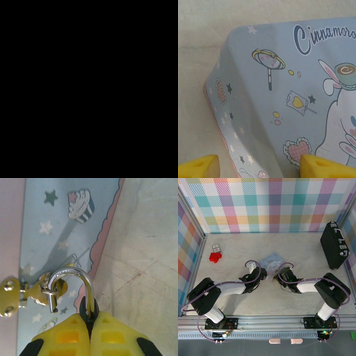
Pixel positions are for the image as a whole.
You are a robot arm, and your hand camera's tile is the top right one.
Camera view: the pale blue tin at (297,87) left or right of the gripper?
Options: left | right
right
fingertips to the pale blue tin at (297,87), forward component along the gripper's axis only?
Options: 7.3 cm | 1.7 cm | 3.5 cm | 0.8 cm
3.5 cm
